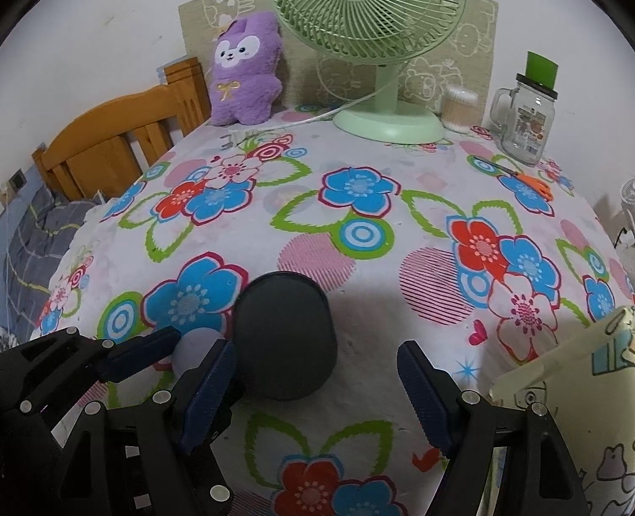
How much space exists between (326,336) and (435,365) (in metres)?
0.066

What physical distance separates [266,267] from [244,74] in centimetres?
34.4

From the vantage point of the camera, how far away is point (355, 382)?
0.414 feet

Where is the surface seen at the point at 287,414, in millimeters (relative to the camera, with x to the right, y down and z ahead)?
(-15, 80, 117)

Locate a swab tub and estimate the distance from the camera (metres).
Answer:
(459, 108), 0.325 metres

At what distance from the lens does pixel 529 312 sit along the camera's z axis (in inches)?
5.59

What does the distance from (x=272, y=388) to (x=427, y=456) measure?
0.088m

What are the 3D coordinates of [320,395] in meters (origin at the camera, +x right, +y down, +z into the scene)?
(0.002, 0.072, 0.123)

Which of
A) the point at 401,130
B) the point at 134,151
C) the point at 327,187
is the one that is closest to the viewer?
the point at 327,187

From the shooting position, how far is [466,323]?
143 millimetres

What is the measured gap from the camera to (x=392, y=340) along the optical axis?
5.54 inches

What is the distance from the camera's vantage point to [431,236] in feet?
0.635

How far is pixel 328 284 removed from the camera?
169 mm

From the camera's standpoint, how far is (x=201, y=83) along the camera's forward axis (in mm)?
410

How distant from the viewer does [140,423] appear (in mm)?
52

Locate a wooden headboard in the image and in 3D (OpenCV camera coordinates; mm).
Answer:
(115, 135), at (-544, -346, 490)

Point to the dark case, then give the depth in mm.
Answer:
[283,333], 129 mm

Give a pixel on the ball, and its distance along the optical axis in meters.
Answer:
[195,344], 0.129 meters

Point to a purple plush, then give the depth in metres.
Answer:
[246,75], 0.329 metres

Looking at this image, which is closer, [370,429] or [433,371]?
[433,371]

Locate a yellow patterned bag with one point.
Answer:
(571, 389)

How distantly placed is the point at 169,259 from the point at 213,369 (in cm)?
14.3

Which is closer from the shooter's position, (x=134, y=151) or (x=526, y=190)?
(x=526, y=190)
